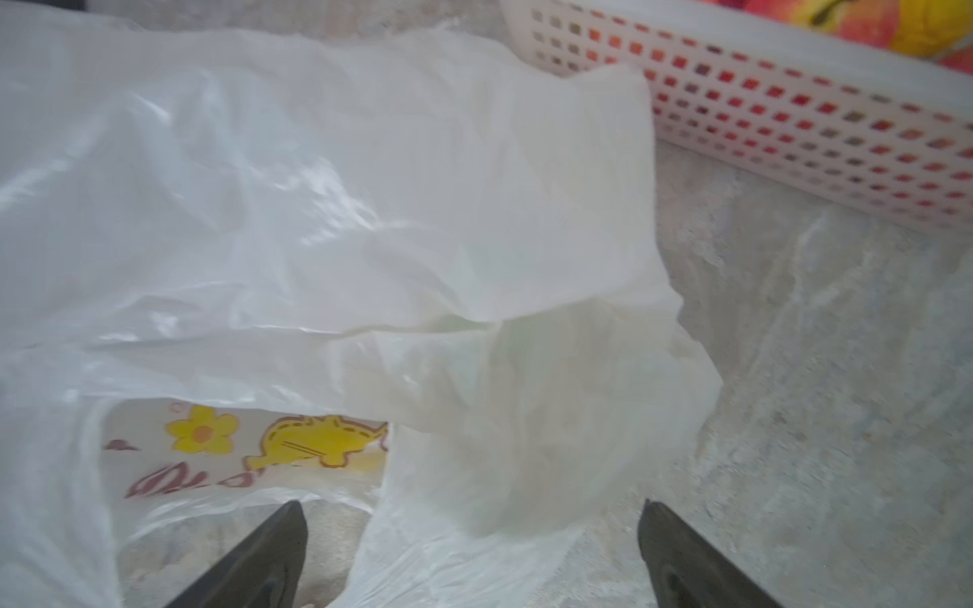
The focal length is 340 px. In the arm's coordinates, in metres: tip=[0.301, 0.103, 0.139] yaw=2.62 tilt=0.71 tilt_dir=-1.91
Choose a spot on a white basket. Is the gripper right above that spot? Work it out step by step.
White basket: at (846, 119)
Where the gripper would land: (508, 448)
Error right in the image: about 0.155 m
Error up in the image: about 0.140 m
Image right, in the arm's axes = (cos(yaw), sin(yaw)) = (cos(2.62), sin(2.62)) = (-0.867, 0.498)
Image up, in the arm's axes = (-sin(yaw), cos(yaw)) = (-0.498, -0.867)
Move = error right * image right + error up * image up = 0.155 * (-0.867, 0.498) + 0.140 * (-0.498, -0.867) = (-0.204, -0.044) m
Goal = tip + move = (0.301, 0.103) + (-0.204, -0.044) = (0.097, 0.059) m
Distance to move = sqrt((-0.204)^2 + (-0.044)^2) = 0.209 m
Lined up (within 0.02 m)? 0.209 >= 0.02, so no
